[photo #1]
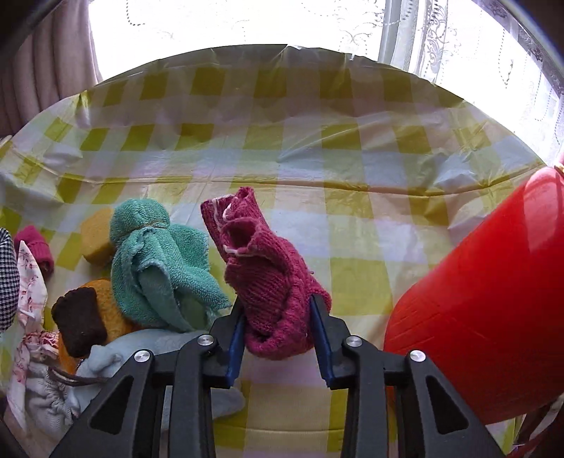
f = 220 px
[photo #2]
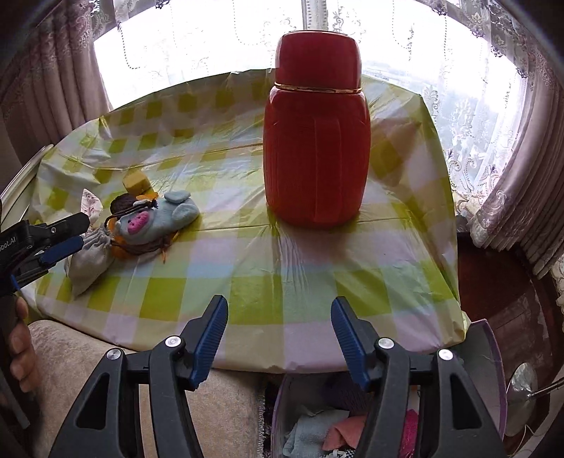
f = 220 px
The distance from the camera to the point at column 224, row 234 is 27.9 cm.
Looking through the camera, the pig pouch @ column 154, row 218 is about 26.5 cm away.
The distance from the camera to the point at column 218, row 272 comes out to 24.2 cm.
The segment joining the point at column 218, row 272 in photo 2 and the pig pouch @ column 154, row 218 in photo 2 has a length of 12.5 cm.
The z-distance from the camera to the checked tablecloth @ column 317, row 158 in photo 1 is 27.1 cm.
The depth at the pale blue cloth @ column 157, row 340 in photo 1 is 10.9 cm.
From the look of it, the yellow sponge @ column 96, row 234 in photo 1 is 16.4 cm from the camera.
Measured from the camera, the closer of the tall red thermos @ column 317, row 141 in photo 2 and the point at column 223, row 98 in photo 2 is the tall red thermos @ column 317, row 141 in photo 2.
